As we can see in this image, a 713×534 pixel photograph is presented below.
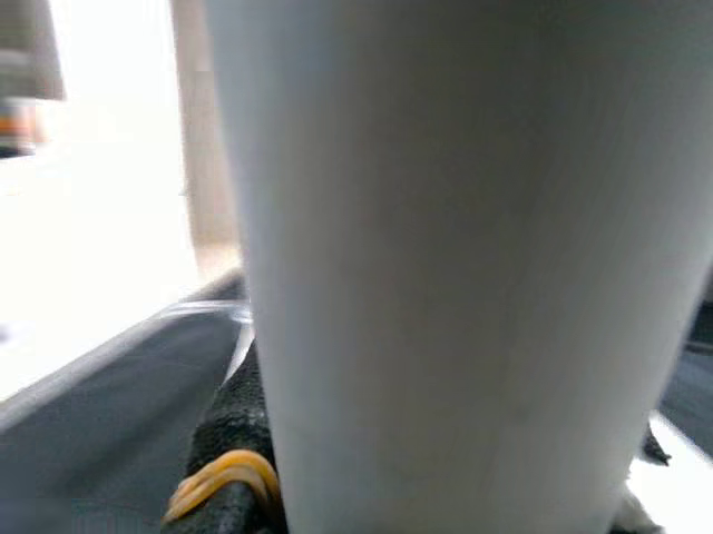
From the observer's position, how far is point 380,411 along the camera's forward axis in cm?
5.7

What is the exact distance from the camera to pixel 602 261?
4.7cm

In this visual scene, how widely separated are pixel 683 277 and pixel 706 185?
0.011 metres

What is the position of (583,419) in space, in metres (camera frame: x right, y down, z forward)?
(0.028, 0.019, 0.055)

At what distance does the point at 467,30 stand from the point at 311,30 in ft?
0.050

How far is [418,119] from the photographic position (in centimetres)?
4.5

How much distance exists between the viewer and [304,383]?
60mm

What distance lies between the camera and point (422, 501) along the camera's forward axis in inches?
2.41

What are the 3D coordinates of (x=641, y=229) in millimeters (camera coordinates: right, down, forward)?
(30, -3, 47)

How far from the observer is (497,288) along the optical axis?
4.8 centimetres

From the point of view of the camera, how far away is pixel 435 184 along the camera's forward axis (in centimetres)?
4.6

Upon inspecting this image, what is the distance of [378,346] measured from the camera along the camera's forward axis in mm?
53

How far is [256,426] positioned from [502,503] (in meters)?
0.037

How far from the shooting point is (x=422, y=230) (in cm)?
4.8

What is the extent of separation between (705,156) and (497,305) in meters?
0.026

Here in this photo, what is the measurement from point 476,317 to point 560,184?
16 mm

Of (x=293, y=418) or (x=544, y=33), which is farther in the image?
(x=293, y=418)

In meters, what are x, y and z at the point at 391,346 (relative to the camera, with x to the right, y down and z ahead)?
(0.004, 0.010, 0.053)

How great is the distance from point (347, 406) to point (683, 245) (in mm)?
43
